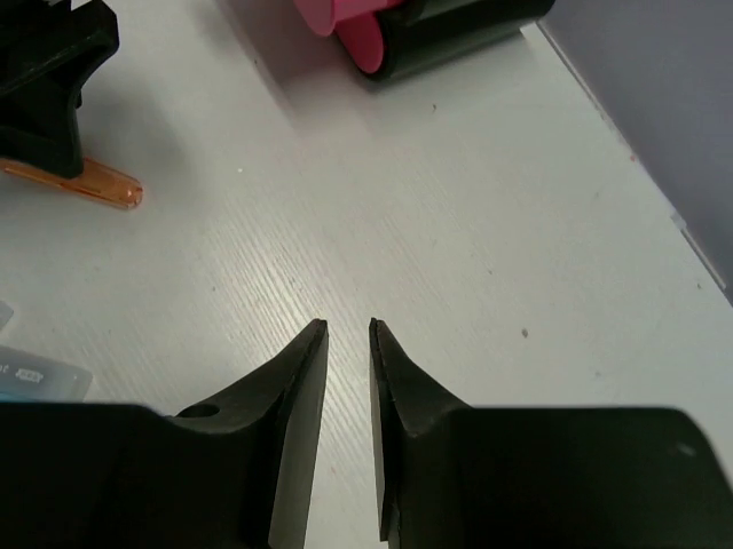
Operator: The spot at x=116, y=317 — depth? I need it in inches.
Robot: 10.9 inches
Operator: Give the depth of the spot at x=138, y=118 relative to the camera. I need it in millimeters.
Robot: 314 millimeters
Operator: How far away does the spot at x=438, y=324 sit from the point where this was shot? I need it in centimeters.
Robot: 33.9 centimeters
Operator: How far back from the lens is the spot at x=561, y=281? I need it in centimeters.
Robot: 38.2 centimeters
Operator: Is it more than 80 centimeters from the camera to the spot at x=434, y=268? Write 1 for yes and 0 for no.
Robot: 0
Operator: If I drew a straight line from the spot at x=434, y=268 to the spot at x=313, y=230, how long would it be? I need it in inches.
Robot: 3.9 inches
